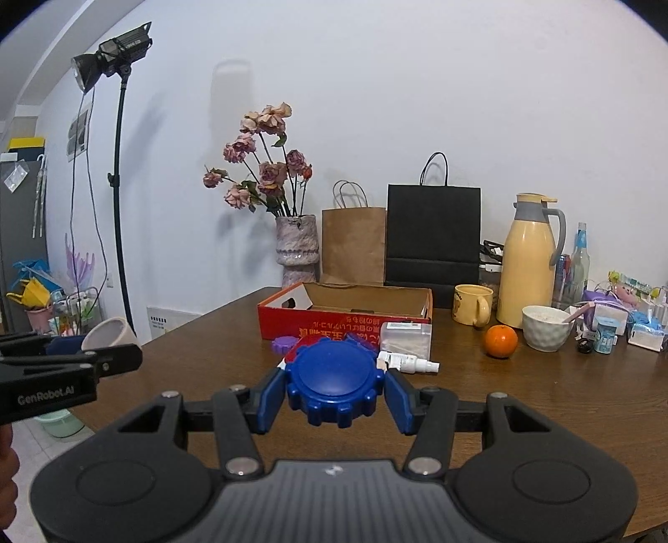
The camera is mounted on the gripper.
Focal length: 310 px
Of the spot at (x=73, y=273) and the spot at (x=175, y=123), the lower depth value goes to the spot at (x=175, y=123).
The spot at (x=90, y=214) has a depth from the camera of 1.410 metres.
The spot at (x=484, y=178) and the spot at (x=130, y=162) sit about 1.562 metres from each other.
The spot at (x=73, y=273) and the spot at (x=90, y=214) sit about 0.504 metres from each other.
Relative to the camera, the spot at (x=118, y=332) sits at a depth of 0.197 metres.
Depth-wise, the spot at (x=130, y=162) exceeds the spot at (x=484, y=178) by 0.423 metres.
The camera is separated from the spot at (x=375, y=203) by 0.903 metres.
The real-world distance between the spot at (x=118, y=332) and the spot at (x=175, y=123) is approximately 1.283 metres.
